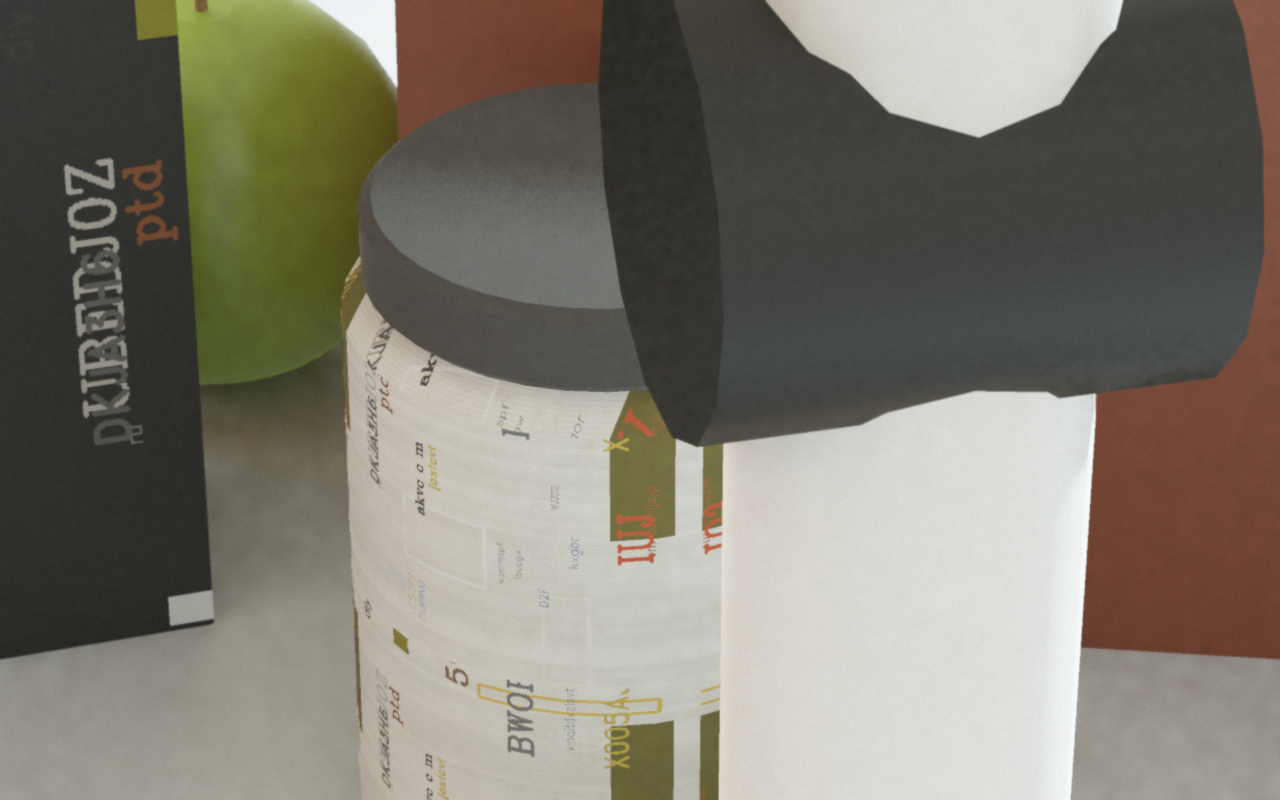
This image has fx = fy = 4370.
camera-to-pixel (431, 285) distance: 67.3 centimetres
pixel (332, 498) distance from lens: 84.5 centimetres
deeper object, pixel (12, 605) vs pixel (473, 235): pixel (12, 605)
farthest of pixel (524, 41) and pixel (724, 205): pixel (524, 41)
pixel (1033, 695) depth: 57.1 centimetres
